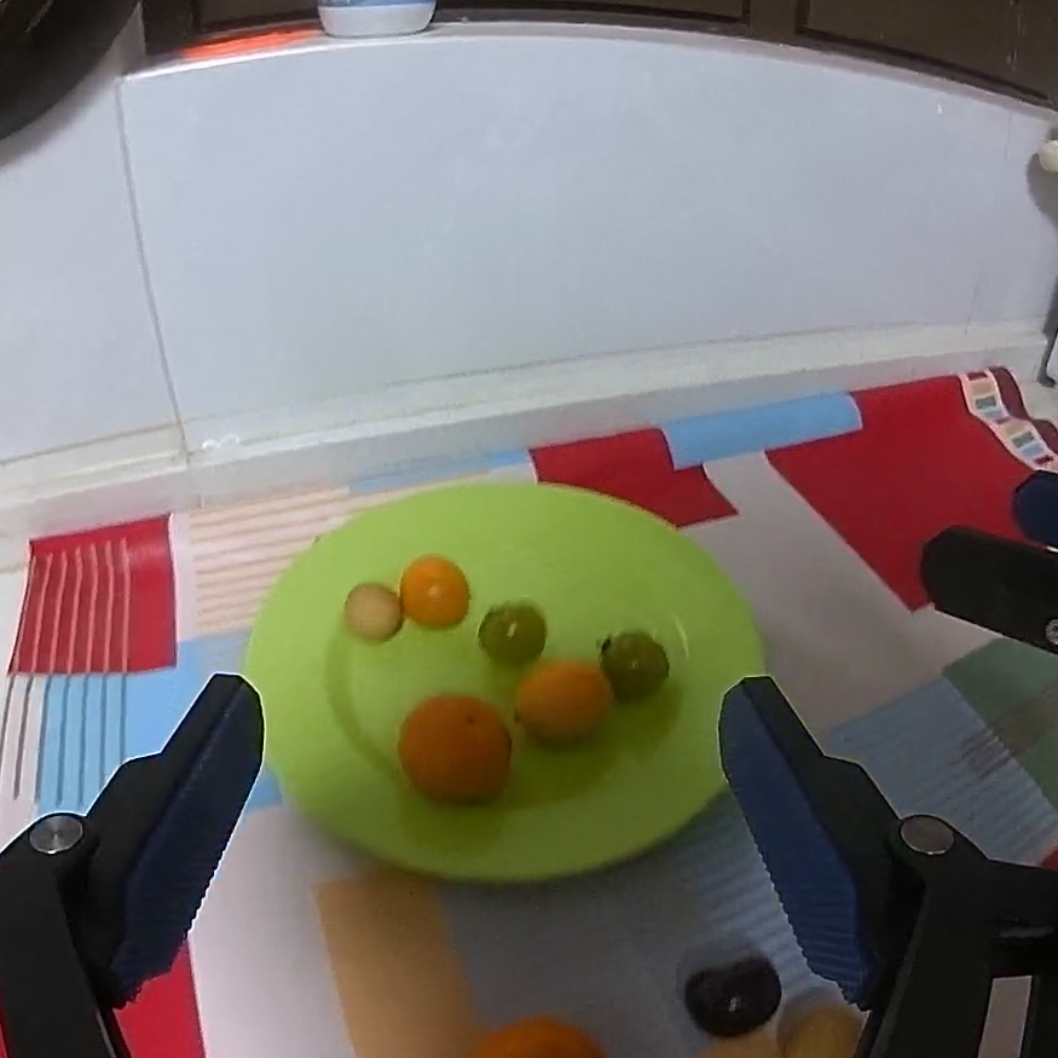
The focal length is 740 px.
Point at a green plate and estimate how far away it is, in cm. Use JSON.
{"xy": [658, 567], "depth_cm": 34.8}
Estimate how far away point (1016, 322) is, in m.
0.529
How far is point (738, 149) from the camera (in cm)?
37.4
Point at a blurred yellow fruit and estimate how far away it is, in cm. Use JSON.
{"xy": [821, 1041], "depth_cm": 16.2}
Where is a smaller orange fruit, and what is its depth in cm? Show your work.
Location: (564, 700)
Edge pixels: (515, 701), (613, 701)
Span in pixels = 613 - 515 = 98 px
True span ≈ 3.7 cm
Depth = focal length · true span / span in pixels = 740 · 3.7 / 98 = 27.9 cm
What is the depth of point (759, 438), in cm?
45.2
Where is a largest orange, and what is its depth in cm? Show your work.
Location: (455, 745)
Edge pixels: (397, 750), (512, 750)
Span in pixels = 512 - 397 = 115 px
True span ≈ 4.0 cm
Depth = focal length · true span / span in pixels = 740 · 4.0 / 115 = 25.7 cm
